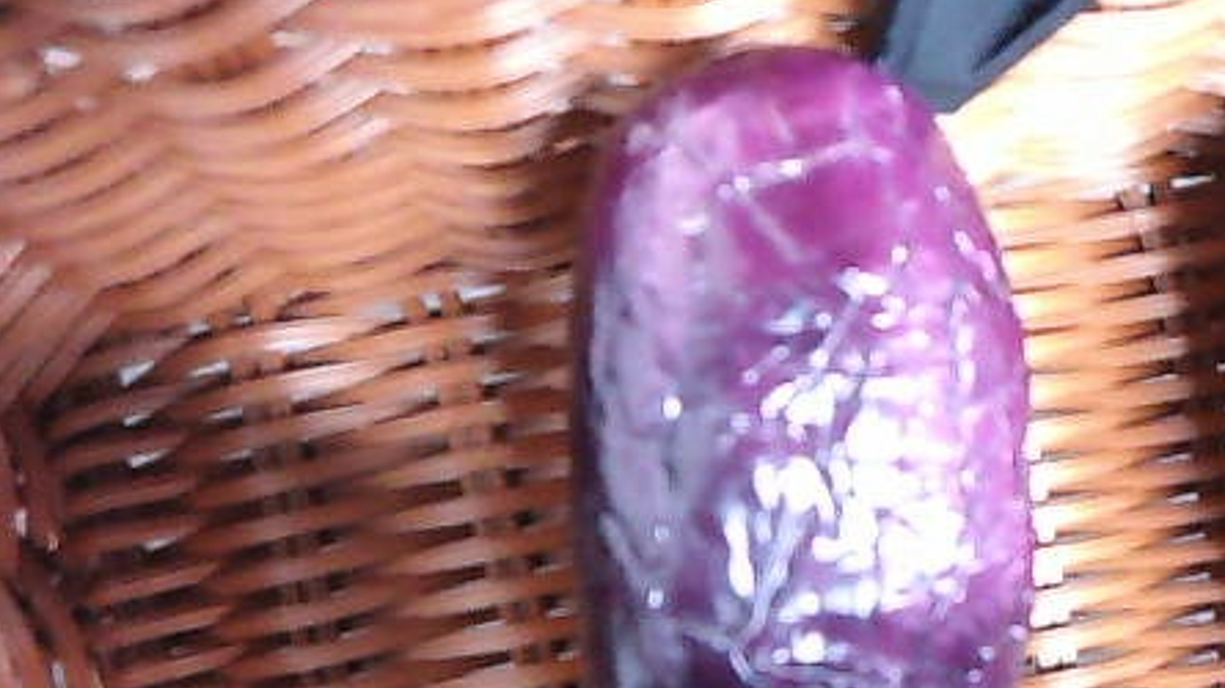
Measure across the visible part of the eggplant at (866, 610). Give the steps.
Real span ≈ 3.1 cm
Endpoints: (586, 617), (1029, 606)
Span in pixels = √((1029 − 586)² + (617 − 606)²) = 443 px
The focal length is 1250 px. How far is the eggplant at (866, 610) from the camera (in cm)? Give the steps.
Distance from the camera = focal length × real span / span in pixels = 1250 × 3.1 / 443 = 8.7 cm
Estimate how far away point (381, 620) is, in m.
0.157
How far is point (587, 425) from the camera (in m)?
0.085
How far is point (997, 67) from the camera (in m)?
0.124
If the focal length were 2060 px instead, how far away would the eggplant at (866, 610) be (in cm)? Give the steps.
Distance from the camera = focal length × real span / span in pixels = 2060 × 3.1 / 443 = 14.4 cm
